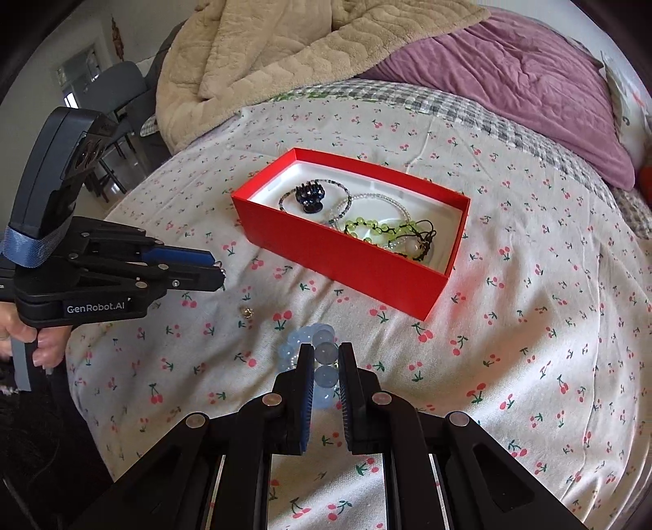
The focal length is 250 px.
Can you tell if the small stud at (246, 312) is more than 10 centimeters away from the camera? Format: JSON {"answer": true}
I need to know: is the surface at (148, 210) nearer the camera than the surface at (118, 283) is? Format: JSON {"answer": false}
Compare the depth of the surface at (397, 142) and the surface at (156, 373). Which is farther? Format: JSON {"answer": "surface at (397, 142)"}
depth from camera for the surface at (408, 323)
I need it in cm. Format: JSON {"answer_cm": 17.7}
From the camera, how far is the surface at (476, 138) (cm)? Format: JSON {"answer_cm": 27.2}
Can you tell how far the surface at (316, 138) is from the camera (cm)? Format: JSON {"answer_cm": 31.0}
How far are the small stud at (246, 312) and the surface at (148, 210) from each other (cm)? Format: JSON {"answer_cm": 28.9}
